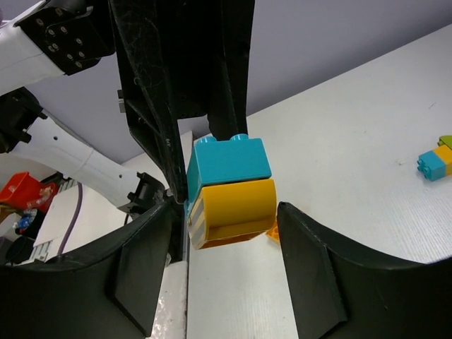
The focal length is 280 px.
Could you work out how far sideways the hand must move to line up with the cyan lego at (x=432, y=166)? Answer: 30.0 centimeters right
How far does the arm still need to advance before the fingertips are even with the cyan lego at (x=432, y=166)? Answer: 18.2 centimeters
